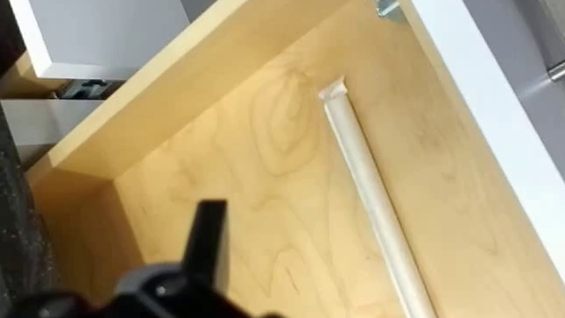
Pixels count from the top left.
What distance separates the straw located at x=387, y=222 from the drawer located at x=247, y=168 in inches?
4.6 in.
please estimate depth for the straw located at x=387, y=222
(Unit: inches)
15.7 in.
Is it the case that the drawer located at x=247, y=168 lies farther from the camera than the point at x=46, y=208?
No.
